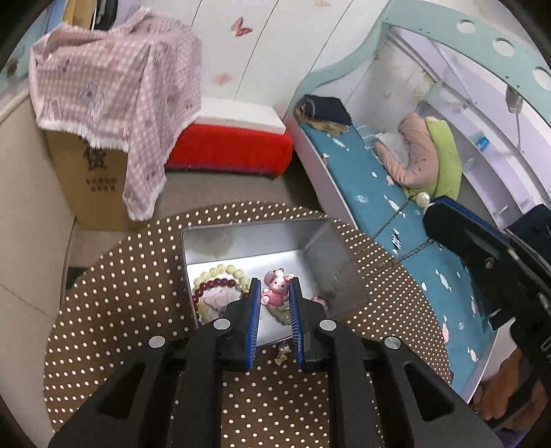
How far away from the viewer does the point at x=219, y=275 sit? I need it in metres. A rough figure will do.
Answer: 0.20 m from the camera.
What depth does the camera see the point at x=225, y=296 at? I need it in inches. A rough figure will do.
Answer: Maybe 8 in.
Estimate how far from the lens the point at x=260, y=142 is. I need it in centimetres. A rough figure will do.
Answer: It's 114 cm away.
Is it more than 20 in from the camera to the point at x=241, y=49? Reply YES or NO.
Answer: YES
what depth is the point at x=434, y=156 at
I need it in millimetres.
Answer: Roughly 1035 mm.
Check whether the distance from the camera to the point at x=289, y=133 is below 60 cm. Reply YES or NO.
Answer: NO
